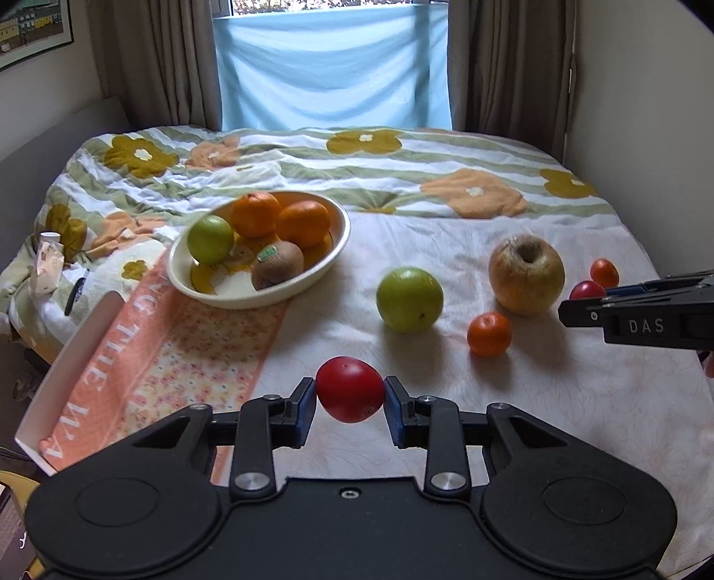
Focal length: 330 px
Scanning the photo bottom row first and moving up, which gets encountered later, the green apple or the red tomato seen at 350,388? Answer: the green apple
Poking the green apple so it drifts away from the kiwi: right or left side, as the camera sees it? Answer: left
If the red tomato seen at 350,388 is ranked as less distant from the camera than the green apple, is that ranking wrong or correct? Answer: correct
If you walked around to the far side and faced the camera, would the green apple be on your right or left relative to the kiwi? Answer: left
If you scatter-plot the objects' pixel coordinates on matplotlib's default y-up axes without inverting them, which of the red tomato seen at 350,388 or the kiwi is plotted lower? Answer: the kiwi
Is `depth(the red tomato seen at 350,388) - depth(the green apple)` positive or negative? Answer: negative
